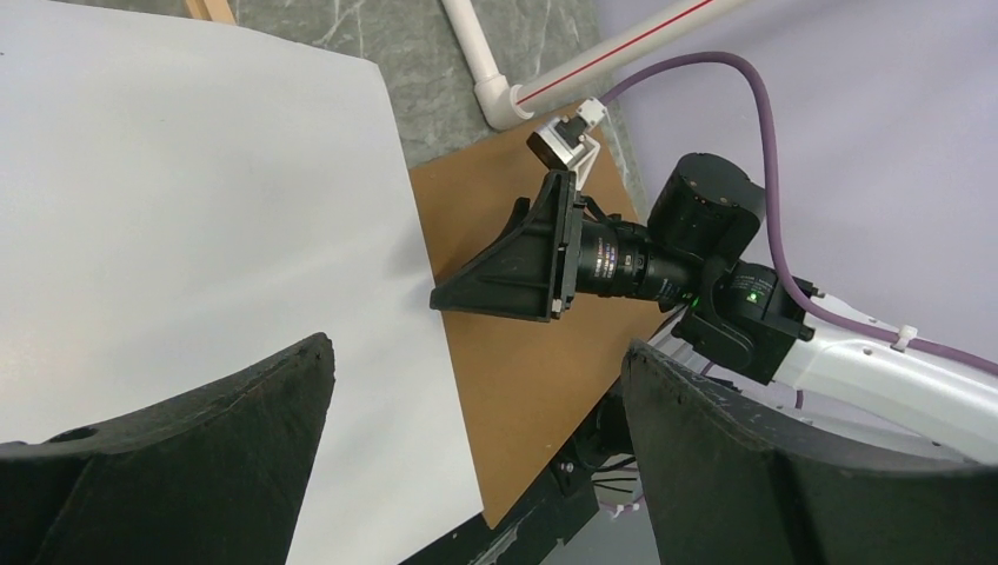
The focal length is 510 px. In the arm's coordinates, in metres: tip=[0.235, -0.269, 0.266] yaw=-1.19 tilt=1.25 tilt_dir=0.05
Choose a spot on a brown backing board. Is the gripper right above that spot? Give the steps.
Brown backing board: at (534, 370)
Spot straight below the gripper: (218, 373)
Error right in the image ~ 0.284 m
Error up in the image ~ 0.017 m
Image right, in the arm's axes = (cos(yaw), sin(yaw)) = (cos(-1.19), sin(-1.19)) = (0.372, -0.928)
Image up, in the arm's axes = (-sin(yaw), cos(yaw)) = (0.928, 0.372)
Move = error right * image right + error up * image up = 0.284 * (0.372, -0.928) + 0.017 * (0.928, 0.372) = (0.121, -0.257) m
Target = tip + move = (0.235, -0.269) + (0.121, -0.257) = (0.356, -0.526) m
Distance to move = sqrt(0.121**2 + (-0.257)**2) = 0.284 m
Lined up (within 0.02 m)? 0.284 >= 0.02, so no
